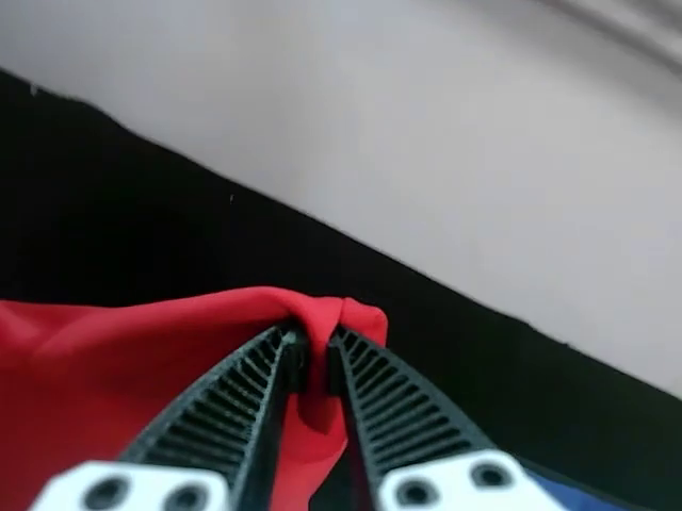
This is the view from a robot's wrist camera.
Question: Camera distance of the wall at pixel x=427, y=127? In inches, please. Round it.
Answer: 15

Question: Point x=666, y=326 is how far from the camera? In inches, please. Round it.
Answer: 18

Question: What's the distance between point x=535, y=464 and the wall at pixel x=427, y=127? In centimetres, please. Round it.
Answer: 27

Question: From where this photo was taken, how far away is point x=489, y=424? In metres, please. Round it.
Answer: 0.37

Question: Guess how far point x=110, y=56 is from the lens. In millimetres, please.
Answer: 368

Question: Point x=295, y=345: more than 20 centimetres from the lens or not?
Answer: nope

